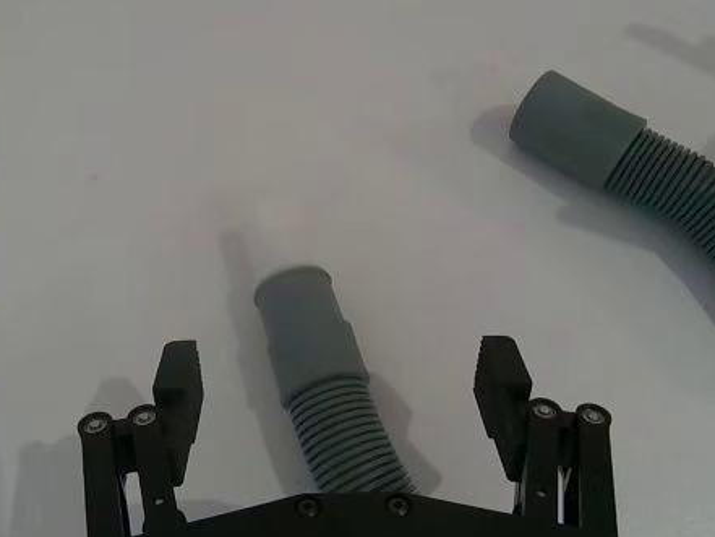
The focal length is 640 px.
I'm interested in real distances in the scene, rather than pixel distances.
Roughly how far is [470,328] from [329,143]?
0.086 m

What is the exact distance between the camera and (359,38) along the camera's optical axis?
26.6cm

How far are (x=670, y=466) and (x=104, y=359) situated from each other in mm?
177

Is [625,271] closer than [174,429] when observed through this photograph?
No

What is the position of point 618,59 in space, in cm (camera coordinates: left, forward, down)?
(-11.1, 28.1, -8.9)

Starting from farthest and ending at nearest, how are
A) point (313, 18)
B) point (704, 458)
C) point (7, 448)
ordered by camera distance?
point (313, 18) > point (704, 458) > point (7, 448)

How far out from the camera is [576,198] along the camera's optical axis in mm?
244

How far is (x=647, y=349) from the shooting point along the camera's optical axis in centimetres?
21.8

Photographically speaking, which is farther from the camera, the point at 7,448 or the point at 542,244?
the point at 542,244

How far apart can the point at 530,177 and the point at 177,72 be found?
0.463 feet

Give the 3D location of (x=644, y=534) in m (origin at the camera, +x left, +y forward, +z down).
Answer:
(-0.084, 0.189, 0.078)

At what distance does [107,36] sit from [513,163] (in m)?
0.166

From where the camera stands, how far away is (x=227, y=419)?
186mm

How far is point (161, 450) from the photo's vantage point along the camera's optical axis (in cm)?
14.0

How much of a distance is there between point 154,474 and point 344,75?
0.176 metres

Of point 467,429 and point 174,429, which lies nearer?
point 174,429

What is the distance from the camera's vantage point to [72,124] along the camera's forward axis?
0.227 meters

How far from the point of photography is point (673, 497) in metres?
0.196

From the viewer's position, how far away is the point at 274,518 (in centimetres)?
11.3

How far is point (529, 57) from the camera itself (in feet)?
0.901

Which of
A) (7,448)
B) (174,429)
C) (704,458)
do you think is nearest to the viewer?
(174,429)

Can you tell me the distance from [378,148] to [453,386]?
9.4 centimetres

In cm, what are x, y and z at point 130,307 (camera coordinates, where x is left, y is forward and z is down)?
(7.2, 19.7, 1.2)
